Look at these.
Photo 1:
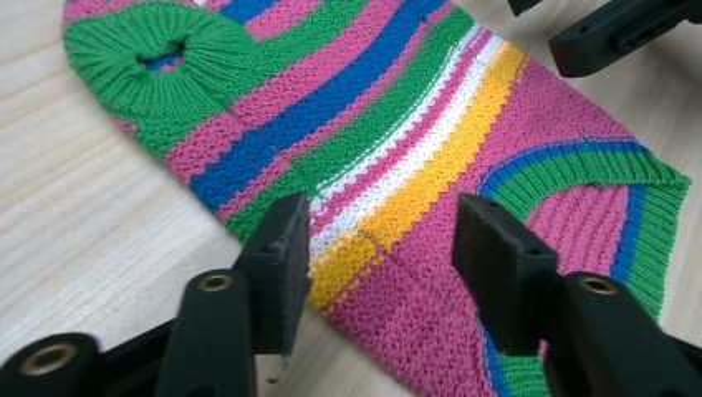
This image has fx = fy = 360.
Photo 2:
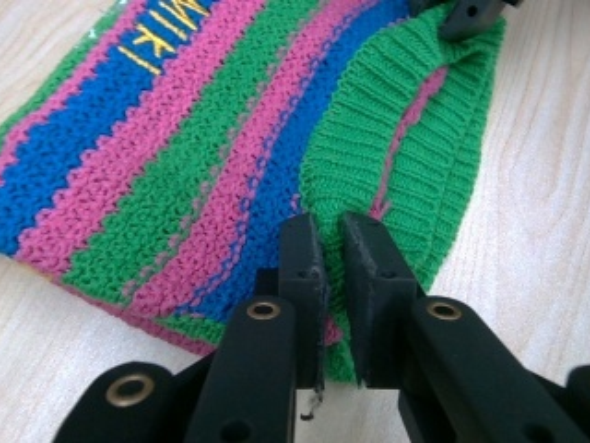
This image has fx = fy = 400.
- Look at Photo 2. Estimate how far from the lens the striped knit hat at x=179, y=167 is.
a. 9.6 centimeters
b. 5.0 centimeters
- a.
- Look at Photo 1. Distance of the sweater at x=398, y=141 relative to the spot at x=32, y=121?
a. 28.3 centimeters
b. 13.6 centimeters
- b.
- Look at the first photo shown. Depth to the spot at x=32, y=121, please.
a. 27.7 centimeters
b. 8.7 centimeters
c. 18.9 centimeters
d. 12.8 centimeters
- d.
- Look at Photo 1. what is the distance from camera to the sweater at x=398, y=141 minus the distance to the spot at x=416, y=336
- 3.0 centimeters
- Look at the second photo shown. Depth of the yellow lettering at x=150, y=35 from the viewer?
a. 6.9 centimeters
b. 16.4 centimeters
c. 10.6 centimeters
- c.
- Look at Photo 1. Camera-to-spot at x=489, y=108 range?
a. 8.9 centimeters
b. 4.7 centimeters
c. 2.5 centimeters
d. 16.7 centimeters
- d.
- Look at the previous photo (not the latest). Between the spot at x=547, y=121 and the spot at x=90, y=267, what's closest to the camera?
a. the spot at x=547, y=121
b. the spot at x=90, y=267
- b.
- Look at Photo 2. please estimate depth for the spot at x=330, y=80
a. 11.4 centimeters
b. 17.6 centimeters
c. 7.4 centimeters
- a.
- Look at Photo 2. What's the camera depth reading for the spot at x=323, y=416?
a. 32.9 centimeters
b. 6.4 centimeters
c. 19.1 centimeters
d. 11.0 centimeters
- d.
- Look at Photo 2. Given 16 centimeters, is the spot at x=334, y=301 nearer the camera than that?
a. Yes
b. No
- a.
